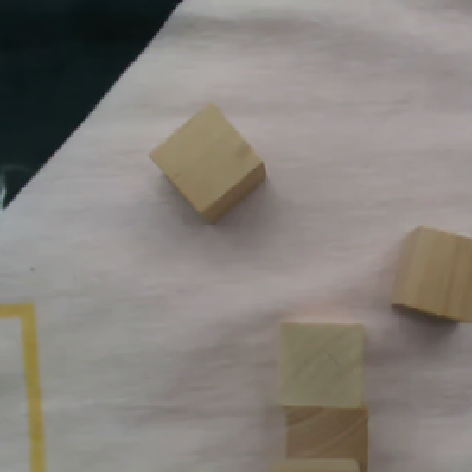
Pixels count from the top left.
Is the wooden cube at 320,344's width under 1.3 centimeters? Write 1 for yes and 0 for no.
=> 0
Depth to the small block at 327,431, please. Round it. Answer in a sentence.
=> The z-distance from the camera to the small block at 327,431 is 28 centimeters.
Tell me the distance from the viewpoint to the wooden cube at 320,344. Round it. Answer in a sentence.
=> The wooden cube at 320,344 lies at roughly 28 centimeters from the camera.
